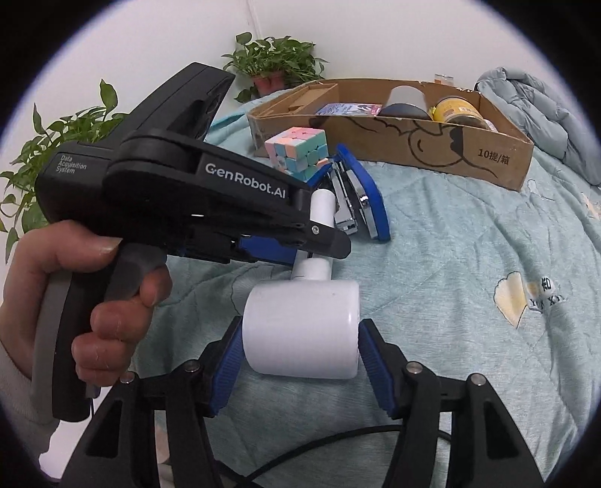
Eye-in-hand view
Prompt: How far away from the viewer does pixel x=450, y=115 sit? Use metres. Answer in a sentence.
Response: Seen from the camera, pixel x=450, y=115 lies at a depth of 0.184 m.

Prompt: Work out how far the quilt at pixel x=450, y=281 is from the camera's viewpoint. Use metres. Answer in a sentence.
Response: The camera is separated from the quilt at pixel x=450, y=281 by 0.152 m.

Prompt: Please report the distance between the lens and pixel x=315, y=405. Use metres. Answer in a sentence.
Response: The image puts pixel x=315, y=405 at a depth of 0.113 m.

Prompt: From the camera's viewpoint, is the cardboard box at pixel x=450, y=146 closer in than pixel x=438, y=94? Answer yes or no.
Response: yes

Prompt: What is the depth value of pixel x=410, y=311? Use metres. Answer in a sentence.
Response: The z-distance from the camera to pixel x=410, y=311 is 0.145 m.

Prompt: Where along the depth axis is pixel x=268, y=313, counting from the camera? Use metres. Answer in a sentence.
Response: Looking through the camera, pixel x=268, y=313 is about 0.110 m away.

